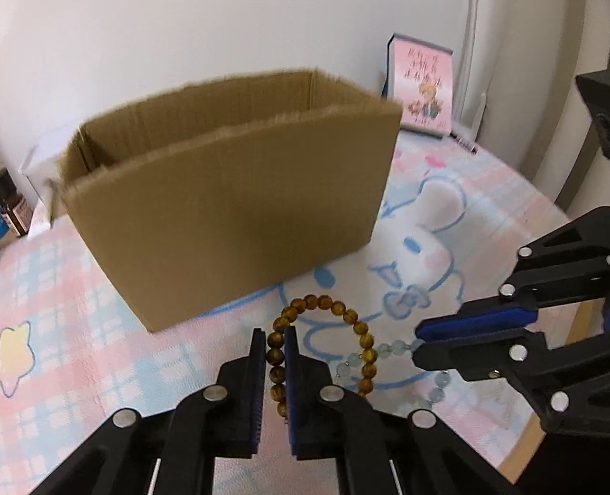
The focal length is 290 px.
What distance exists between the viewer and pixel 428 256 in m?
0.236

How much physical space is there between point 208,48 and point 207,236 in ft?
1.004

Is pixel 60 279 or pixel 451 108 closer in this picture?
pixel 60 279

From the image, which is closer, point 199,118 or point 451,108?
point 199,118

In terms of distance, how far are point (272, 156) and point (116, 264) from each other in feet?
0.285

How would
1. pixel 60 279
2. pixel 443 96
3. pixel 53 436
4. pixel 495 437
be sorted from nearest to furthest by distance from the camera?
pixel 53 436 < pixel 495 437 < pixel 60 279 < pixel 443 96

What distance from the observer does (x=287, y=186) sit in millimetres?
141

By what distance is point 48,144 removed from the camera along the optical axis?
0.701ft

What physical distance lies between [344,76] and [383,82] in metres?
0.103

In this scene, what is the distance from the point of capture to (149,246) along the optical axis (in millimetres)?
118

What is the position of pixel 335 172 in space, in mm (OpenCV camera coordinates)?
(17, -40, 152)

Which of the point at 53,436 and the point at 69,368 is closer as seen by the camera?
the point at 53,436

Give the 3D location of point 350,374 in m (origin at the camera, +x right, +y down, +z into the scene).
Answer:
(0.029, 0.075, 0.161)

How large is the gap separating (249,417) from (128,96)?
0.369 m

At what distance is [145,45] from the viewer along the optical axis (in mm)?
245

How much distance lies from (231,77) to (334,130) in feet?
0.306

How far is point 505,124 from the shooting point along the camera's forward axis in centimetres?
48.7

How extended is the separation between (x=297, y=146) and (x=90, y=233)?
0.321 ft

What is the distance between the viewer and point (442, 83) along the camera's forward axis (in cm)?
36.3

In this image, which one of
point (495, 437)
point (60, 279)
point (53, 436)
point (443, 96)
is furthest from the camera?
point (443, 96)

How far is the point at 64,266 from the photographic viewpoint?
0.621 feet

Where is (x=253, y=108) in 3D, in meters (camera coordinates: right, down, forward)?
(-0.035, -0.101, 0.192)

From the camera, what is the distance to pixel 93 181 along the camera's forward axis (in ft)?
0.280
